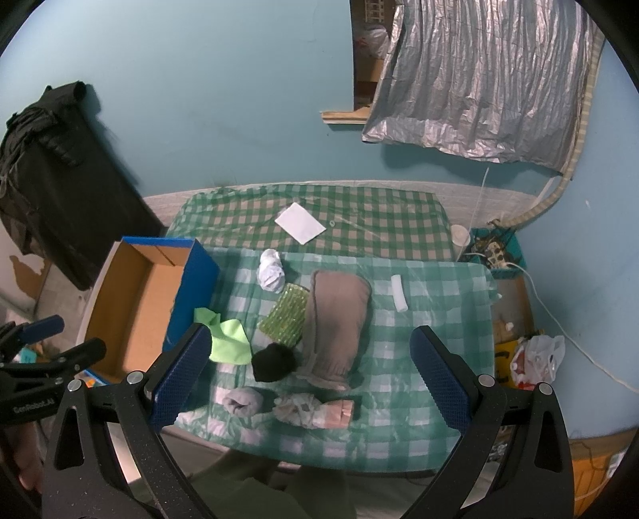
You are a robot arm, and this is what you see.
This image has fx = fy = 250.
<question>If this photo were rotated 90 degrees counterclockwise, would the black sock at x=276, y=361 end up below or above the silver tarp?</question>
<answer>below</answer>
<question>For a grab at the centre of this view, which way should the robot correct to get the silver tarp, right or left?</question>
<answer>right</answer>
